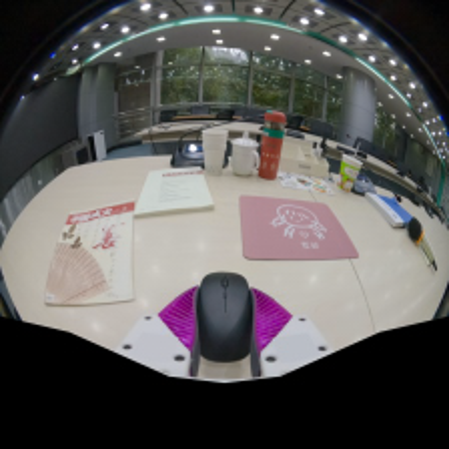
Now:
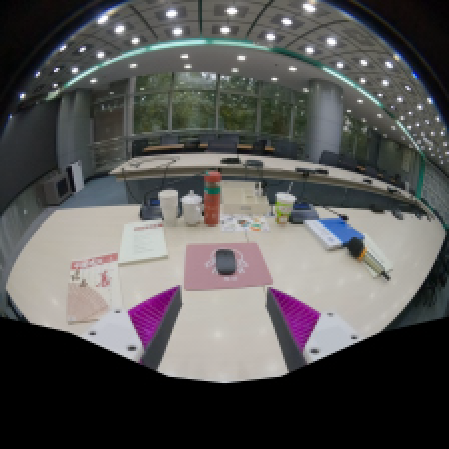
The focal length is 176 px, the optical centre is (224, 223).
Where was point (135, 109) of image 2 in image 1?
[162, 83]
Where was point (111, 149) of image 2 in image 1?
[136, 119]
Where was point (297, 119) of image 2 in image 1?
[329, 105]
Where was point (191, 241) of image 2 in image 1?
[244, 193]
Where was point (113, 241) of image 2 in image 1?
[131, 190]
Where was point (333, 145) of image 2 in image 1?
[367, 133]
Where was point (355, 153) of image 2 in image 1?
[385, 147]
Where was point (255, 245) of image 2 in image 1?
[327, 208]
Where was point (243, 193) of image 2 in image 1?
[300, 150]
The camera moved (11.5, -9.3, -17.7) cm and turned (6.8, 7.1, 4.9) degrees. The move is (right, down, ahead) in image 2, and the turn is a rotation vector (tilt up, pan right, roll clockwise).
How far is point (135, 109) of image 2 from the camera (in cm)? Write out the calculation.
In image 1: (162, 83)
Lens distortion: too large to triangulate
Depth by eye ≈ 385.5 cm
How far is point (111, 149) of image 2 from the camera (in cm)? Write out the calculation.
In image 1: (136, 119)
Lens distortion: too large to triangulate
Depth by eye ≈ 413.1 cm
